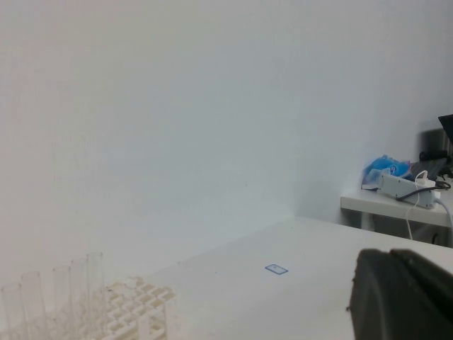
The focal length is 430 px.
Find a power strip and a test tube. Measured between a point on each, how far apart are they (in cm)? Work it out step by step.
Power strip: at (397, 187), depth ~ 81.3 cm
Test tube: at (33, 301), depth ~ 31.9 cm
Gap in the image plane ~ 47.5 cm
Depth gap = 81.3 - 31.9 = 49.4 cm
Straight-line distance = sqrt(gap in the image plane**2 + depth gap**2) = sqrt(47.5**2 + 49.4**2) = 68.5 cm
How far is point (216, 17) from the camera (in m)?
0.55
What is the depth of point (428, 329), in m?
0.07
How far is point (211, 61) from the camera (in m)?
0.56
